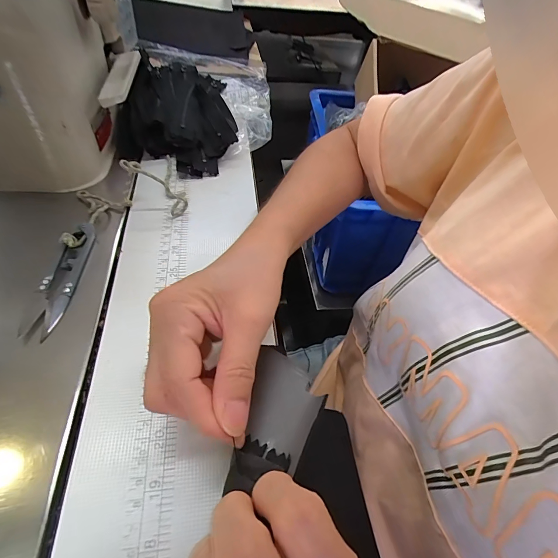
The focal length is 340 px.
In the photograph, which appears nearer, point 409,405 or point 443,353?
point 443,353

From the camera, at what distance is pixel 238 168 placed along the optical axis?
1.252ft

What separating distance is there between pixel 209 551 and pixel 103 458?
0.108m

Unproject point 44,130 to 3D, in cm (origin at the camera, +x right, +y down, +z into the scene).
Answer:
(-19.4, -12.3, 28.4)

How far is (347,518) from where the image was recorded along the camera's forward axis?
236 millimetres

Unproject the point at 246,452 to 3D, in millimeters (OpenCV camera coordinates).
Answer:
(-15, 82, 162)

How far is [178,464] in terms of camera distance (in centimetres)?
19.1

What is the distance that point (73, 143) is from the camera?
305 millimetres

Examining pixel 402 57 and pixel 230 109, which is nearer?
pixel 230 109

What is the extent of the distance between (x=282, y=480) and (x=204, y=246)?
20.9 cm

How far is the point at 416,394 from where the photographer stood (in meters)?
0.198

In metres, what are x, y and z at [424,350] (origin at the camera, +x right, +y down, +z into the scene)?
(0.081, 0.040, 0.191)

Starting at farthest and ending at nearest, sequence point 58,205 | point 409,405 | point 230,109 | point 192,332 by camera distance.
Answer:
point 230,109 > point 58,205 > point 409,405 > point 192,332

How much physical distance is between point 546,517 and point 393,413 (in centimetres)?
10.8

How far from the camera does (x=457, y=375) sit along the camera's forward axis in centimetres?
17.1

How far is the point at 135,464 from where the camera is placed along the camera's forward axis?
188 mm

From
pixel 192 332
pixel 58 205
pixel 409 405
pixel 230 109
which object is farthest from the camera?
pixel 230 109

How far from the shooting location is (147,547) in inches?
6.56

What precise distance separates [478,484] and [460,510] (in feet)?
0.072

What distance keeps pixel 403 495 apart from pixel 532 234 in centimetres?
17.9

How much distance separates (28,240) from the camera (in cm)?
34.2

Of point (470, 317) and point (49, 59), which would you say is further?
point (49, 59)

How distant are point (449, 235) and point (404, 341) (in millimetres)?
67
